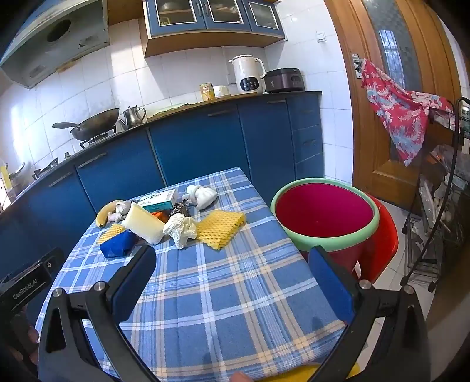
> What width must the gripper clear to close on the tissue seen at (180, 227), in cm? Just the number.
5.0
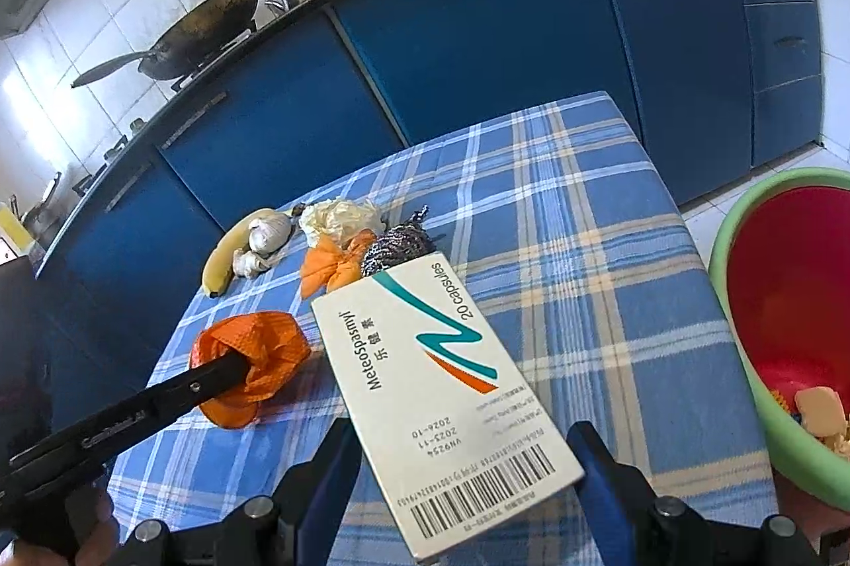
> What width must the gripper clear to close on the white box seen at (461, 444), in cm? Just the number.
4.7
